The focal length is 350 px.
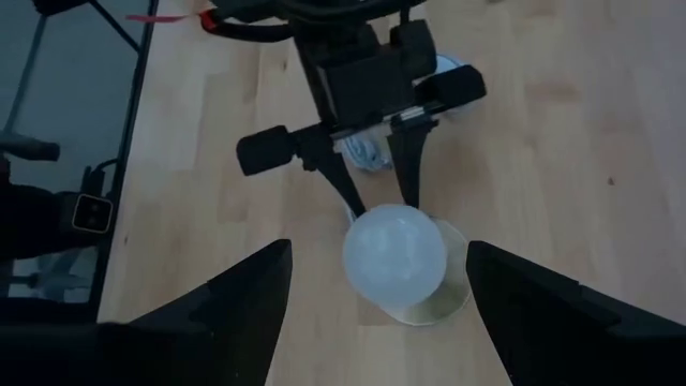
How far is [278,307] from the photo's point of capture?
9.3 centimetres

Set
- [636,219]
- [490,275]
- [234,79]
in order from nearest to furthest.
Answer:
[490,275]
[636,219]
[234,79]

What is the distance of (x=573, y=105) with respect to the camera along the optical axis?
0.322m

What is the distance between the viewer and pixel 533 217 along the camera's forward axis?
1.002ft

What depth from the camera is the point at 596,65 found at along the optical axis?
0.327 meters

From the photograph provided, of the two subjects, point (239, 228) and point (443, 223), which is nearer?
point (443, 223)

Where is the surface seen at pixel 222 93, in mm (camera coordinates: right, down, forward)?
(-166, -136, 470)

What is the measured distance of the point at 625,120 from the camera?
1.000 ft

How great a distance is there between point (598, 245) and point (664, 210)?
56mm

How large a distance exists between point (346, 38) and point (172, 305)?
0.206m

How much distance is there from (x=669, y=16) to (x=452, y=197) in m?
0.258

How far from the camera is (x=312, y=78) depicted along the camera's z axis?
0.804 feet

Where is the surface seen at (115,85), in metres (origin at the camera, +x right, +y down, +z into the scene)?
(-0.365, -0.174, 0.548)

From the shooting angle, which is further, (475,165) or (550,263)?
(475,165)

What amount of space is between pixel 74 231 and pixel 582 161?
1.806 ft

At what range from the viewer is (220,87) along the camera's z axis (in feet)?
1.555

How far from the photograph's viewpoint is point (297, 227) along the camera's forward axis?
0.375 m

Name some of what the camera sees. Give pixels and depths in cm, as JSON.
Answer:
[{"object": "lightbulb", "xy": [393, 256], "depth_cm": 19.2}]
